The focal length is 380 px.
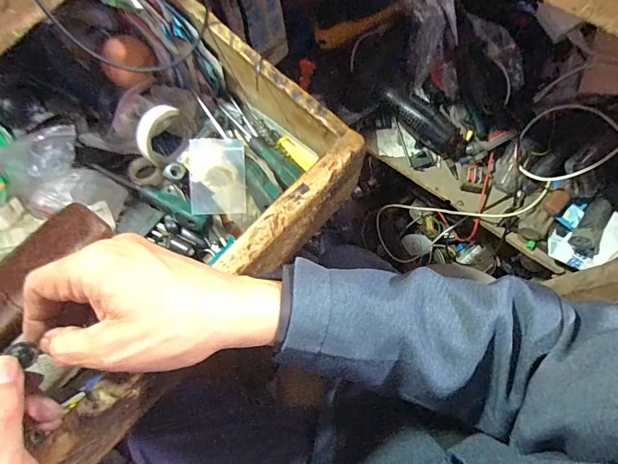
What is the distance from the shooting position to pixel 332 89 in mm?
648

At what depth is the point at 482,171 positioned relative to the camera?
58.3 centimetres

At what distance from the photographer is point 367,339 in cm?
24.3

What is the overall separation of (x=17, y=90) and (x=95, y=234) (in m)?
0.177

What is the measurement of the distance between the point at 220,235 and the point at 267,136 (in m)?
0.115

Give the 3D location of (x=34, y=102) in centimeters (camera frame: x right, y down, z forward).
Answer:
(-28.2, -13.3, 39.4)

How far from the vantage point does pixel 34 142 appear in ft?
1.206

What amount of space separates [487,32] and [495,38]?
0.017 metres

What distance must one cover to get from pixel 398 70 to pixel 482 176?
0.212 meters

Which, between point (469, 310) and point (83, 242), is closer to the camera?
point (469, 310)

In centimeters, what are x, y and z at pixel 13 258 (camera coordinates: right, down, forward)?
(-28.0, 2.5, 36.3)

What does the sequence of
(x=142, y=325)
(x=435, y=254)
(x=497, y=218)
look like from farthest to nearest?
(x=435, y=254) > (x=497, y=218) > (x=142, y=325)

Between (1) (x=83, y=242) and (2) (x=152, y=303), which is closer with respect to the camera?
(2) (x=152, y=303)

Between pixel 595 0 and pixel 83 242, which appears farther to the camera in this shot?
pixel 83 242

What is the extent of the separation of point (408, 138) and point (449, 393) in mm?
462

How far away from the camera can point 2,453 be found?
20.0cm

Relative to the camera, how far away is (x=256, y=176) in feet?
1.206

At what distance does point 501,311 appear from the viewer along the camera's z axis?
26.4 centimetres

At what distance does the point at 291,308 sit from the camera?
0.760 ft

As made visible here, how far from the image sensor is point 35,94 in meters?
0.392

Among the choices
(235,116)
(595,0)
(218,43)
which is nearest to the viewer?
(595,0)

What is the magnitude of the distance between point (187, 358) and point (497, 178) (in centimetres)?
54.1

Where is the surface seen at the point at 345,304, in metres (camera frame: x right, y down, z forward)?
(0.023, 0.046, 0.240)
